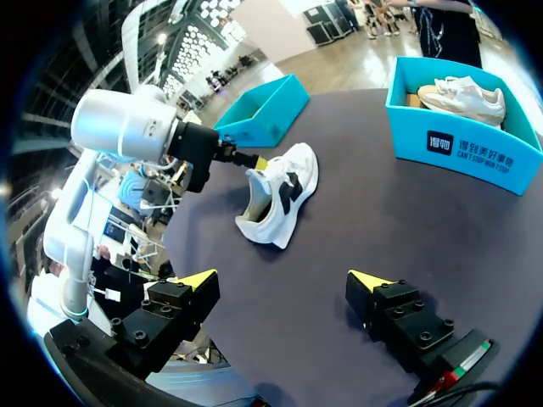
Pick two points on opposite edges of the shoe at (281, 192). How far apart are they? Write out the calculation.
True size: about 13.7 cm
Endpoints: (250, 185), (307, 199)
Apparent size = sqrt((307 - 250)^2 + (199 - 185)^2) = 59 px
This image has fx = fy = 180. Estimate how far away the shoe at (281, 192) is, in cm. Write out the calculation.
Distance = focal length * true size / apparent size = 180 * 13.7 / 59 = 41.8 cm
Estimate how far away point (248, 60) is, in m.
5.211
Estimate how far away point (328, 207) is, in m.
0.390
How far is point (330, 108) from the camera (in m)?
0.556
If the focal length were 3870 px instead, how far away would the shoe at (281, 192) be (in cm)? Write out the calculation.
Distance = focal length * true size / apparent size = 3870 * 13.7 / 59 = 898.6 cm
